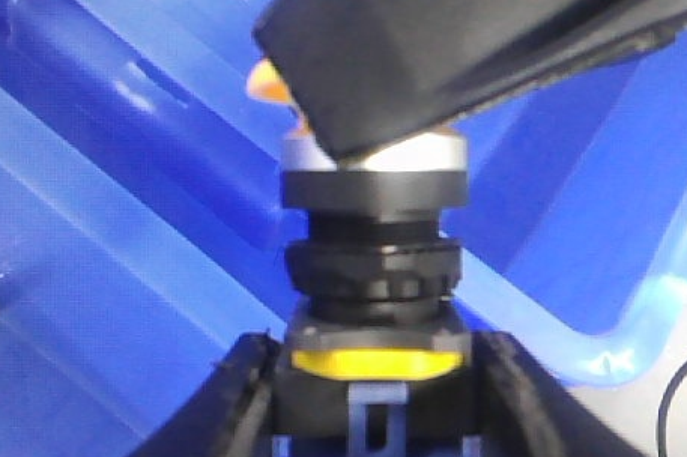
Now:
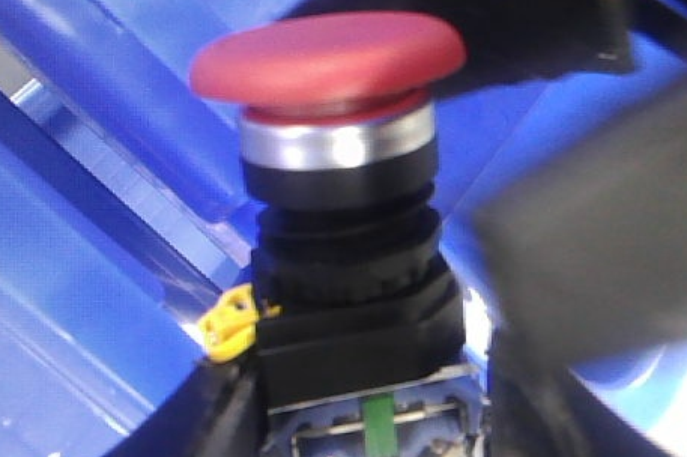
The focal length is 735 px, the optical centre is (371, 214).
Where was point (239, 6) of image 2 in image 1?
hidden
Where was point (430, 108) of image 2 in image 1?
moved
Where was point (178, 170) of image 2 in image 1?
[233, 201]
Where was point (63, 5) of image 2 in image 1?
[148, 91]
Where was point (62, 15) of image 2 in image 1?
[147, 99]
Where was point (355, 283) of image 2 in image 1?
moved
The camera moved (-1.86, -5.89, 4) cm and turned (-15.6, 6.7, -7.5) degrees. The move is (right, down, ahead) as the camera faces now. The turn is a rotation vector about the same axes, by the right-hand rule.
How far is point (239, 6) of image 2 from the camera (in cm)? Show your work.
Match in image 1: hidden, so can't triangulate
Estimated depth ~ 31.8 cm
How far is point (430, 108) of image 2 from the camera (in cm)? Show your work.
Match in image 1: it moved, so can't triangulate
Estimated depth ~ 10.6 cm
